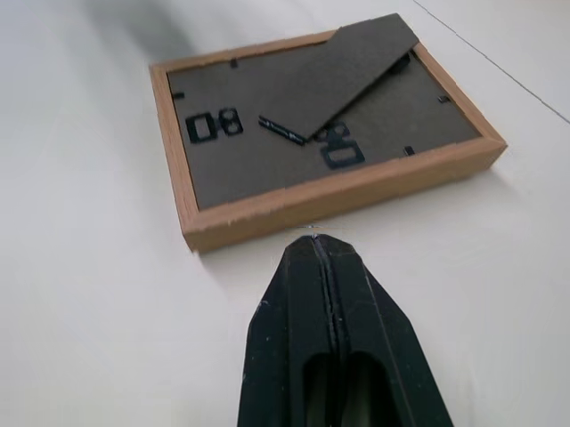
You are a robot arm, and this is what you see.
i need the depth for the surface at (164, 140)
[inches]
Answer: Its depth is about 6.9 in.
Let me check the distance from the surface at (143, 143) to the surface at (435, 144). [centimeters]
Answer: Best guess: 16.1 cm.
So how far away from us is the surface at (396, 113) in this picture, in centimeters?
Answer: Around 19.2 cm.
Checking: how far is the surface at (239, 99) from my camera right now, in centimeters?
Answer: Looks like 19.3 cm.
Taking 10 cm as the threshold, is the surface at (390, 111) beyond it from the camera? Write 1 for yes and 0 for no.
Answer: 1
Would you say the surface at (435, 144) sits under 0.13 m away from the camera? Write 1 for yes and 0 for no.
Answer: 0
